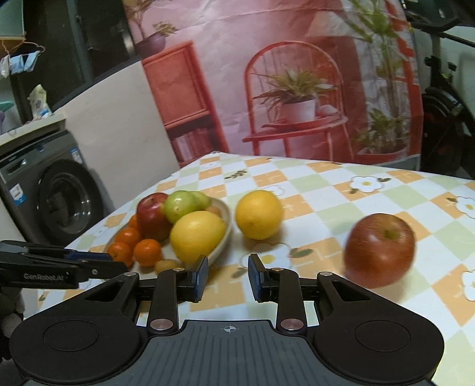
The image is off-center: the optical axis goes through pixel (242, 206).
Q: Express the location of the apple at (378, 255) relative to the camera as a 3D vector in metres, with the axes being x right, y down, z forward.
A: (0.110, 0.035, 0.132)
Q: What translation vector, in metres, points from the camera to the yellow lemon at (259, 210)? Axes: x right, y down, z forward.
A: (0.034, 0.004, 0.232)
